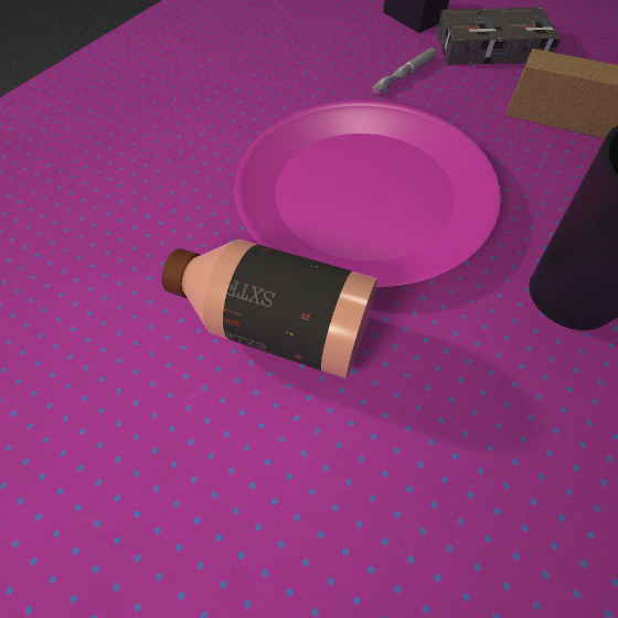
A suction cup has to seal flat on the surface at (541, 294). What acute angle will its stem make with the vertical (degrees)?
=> 84
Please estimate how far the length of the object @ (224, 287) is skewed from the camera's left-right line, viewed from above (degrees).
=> 20
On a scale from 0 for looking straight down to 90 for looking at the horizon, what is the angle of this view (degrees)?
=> 31
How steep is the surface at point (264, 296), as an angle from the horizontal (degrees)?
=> 27
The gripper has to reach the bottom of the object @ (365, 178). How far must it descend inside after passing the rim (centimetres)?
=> 1.2
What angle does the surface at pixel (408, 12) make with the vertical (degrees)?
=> 0
